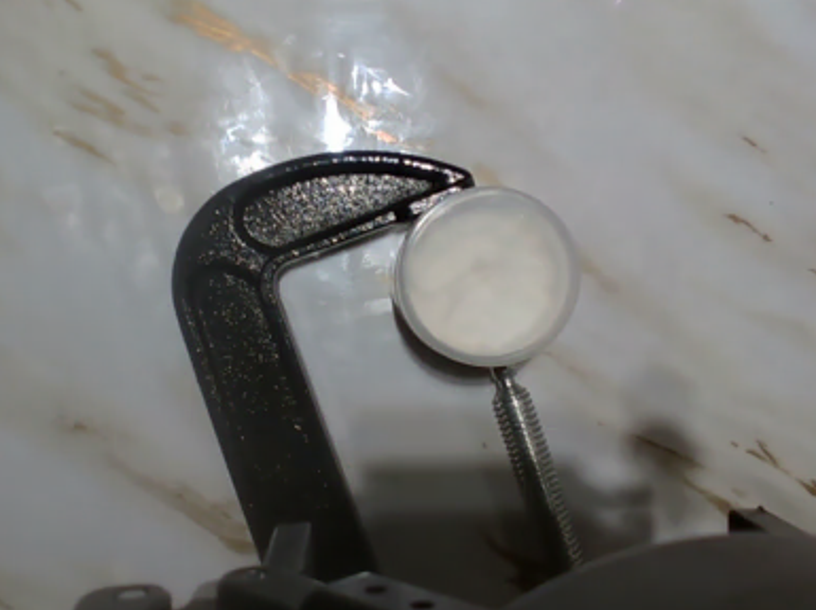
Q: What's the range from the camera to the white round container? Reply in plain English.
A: 0.368 m from the camera.
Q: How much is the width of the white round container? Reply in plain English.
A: Around 0.068 m across.
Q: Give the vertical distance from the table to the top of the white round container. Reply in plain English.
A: It reaches 0.068 m.
